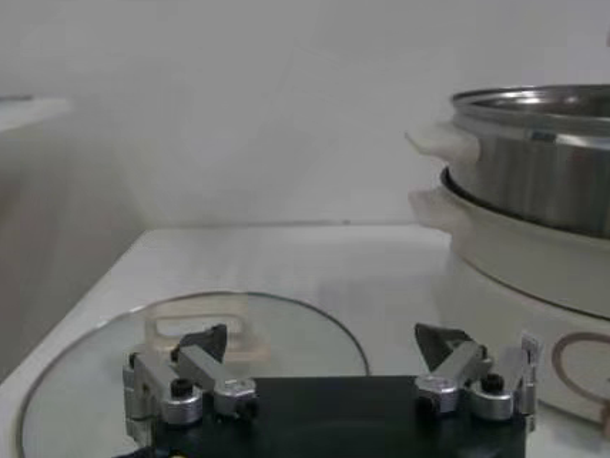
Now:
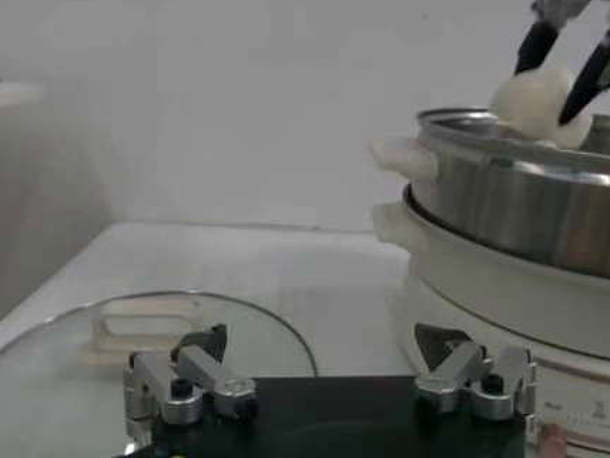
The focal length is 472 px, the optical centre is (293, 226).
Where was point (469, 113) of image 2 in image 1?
[500, 90]
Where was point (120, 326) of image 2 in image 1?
[169, 327]
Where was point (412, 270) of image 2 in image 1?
[455, 253]
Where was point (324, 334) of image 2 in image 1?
[367, 323]
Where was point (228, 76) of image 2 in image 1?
[251, 74]
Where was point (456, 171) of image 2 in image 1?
[499, 151]
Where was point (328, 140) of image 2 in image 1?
[355, 130]
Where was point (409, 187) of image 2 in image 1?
[447, 170]
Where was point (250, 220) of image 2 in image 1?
[281, 215]
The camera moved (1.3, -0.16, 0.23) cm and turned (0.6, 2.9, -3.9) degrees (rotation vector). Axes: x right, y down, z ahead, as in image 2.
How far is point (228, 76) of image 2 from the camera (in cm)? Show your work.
In image 1: (251, 74)
Lens distortion: small
With the camera's turn undone = (251, 74) rotated by (-0.6, -2.9, 3.9) degrees = (237, 75)
Parallax in x = 237 − 228 = 9 px, too small to triangulate
Depth ≈ 69.5 cm
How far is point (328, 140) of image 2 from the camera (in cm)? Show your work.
In image 1: (355, 130)
Lens distortion: small
With the camera's turn undone = (355, 130) rotated by (-0.6, -2.9, 3.9) degrees = (337, 139)
Parallax in x = 337 − 328 = 9 px, too small to triangulate
Depth ≈ 72.0 cm
